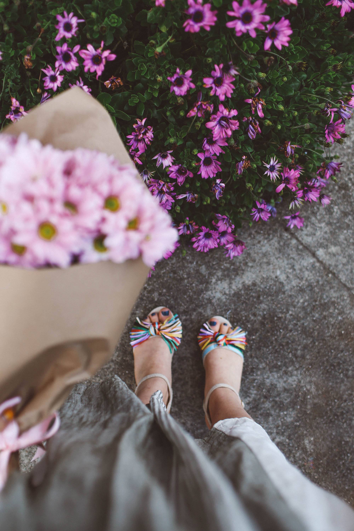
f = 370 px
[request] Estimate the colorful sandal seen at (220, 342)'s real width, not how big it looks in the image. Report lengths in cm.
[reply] Roughly 8.5cm.
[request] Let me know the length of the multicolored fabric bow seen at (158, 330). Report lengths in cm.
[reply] Roughly 10.3cm.
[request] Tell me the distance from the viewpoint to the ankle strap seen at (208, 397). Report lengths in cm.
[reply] Roughly 69.8cm.
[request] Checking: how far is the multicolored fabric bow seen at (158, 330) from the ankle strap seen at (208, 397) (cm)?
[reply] Roughly 15.8cm.
